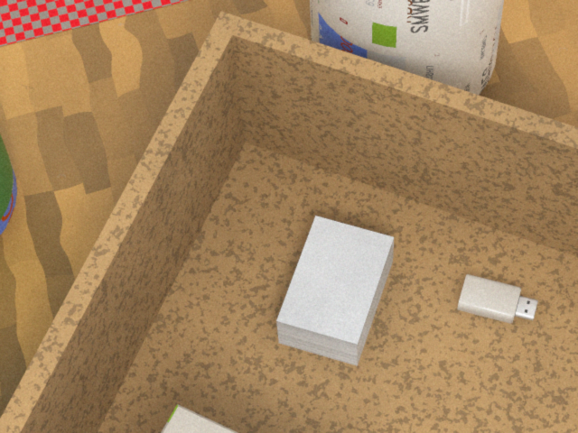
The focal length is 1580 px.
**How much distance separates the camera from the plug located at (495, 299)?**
572mm

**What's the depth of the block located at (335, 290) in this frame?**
562mm

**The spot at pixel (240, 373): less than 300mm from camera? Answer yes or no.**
No

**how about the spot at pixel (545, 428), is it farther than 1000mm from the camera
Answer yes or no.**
No

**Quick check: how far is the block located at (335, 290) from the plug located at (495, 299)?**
59mm

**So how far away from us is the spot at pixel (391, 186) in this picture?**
598mm

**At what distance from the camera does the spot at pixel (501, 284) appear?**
575mm

